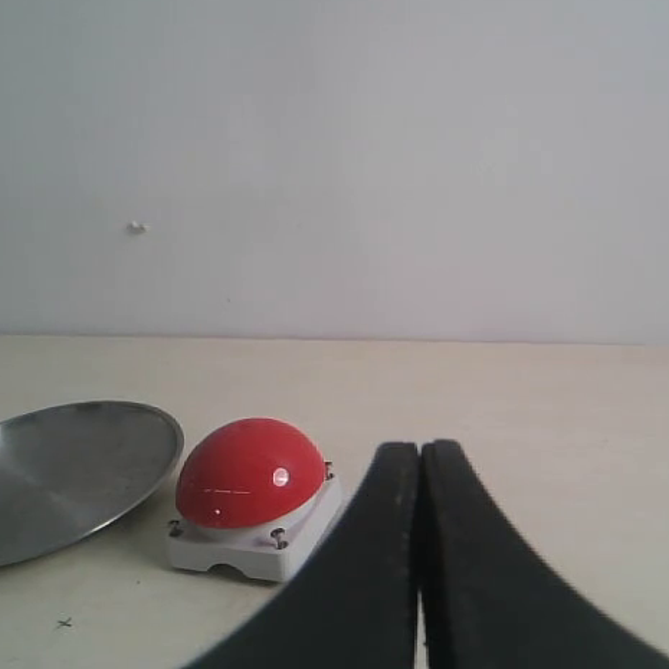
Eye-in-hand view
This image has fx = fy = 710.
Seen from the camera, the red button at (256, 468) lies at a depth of 42.3cm.
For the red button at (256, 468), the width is 8.8cm.
